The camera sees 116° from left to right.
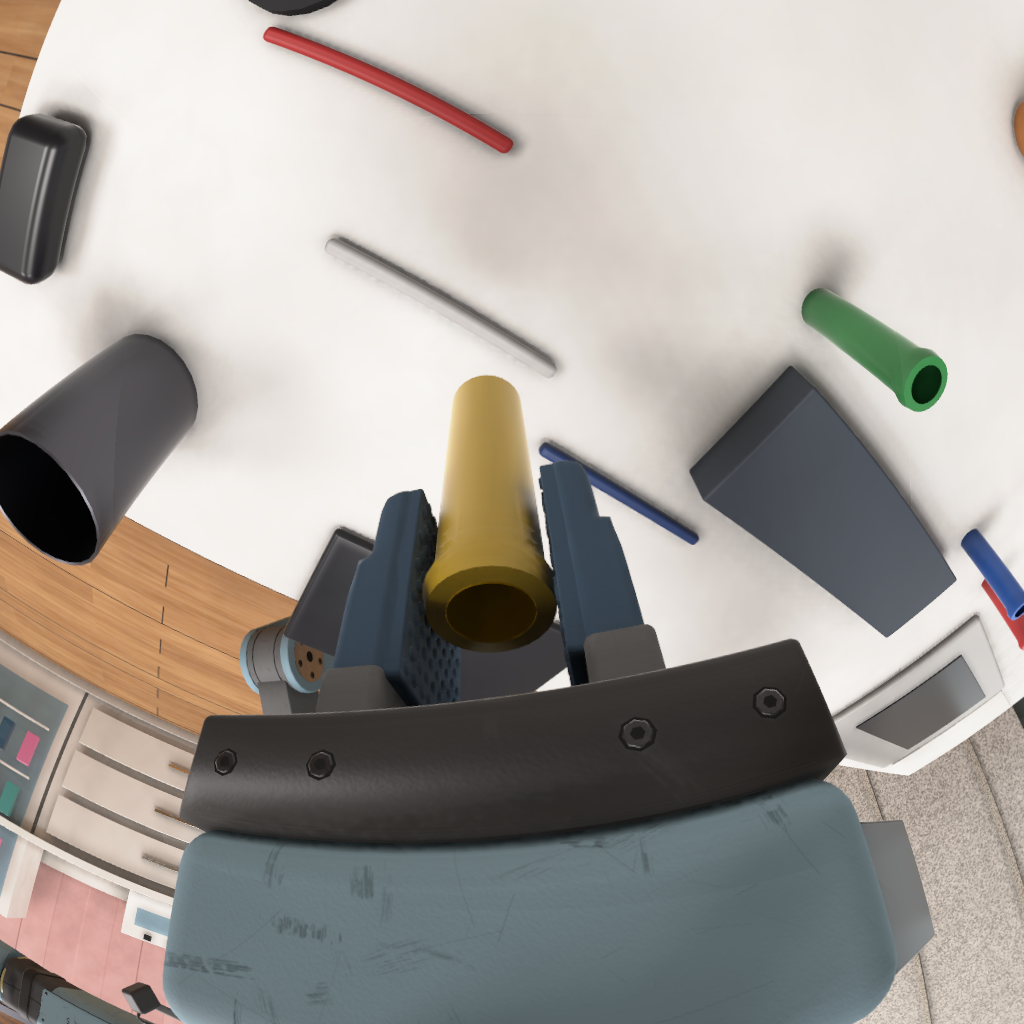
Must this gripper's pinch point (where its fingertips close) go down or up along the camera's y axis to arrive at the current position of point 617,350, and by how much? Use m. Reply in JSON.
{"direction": "up", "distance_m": 0.088}

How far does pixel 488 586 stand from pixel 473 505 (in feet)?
0.073

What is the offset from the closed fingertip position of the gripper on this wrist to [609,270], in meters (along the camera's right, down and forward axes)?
(0.050, -0.120, 0.089)

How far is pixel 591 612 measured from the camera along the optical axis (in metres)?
0.081

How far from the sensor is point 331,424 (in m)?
0.270

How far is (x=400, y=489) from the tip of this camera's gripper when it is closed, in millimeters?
181

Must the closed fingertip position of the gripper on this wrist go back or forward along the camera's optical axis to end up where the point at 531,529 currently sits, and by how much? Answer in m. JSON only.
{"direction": "back", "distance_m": 0.024}

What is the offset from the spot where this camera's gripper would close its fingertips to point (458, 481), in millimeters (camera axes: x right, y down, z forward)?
(-9, -13, -13)

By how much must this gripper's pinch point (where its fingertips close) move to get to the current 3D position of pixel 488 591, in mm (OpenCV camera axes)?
(-2, 13, -13)

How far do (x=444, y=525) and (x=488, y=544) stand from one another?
19 millimetres

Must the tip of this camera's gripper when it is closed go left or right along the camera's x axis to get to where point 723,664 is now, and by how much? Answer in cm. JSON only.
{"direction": "right", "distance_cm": 3.2}

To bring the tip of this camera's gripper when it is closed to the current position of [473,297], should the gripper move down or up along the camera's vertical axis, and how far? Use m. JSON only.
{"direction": "up", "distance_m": 0.108}

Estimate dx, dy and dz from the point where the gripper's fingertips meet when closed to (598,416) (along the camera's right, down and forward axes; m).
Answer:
(0.051, -0.058, 0.140)

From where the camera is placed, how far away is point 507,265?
0.716 ft

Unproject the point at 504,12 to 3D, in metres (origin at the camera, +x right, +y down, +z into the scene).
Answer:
(-0.003, -0.211, 0.140)

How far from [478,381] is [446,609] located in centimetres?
8.3

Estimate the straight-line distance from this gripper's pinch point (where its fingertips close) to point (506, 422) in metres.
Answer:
0.032

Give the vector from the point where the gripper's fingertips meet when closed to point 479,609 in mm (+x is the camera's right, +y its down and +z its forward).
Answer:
(-3, 16, -18)

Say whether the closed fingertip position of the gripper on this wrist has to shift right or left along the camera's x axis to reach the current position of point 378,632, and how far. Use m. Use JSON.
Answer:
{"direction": "left", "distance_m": 0.020}

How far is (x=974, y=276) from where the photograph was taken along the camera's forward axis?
0.198m
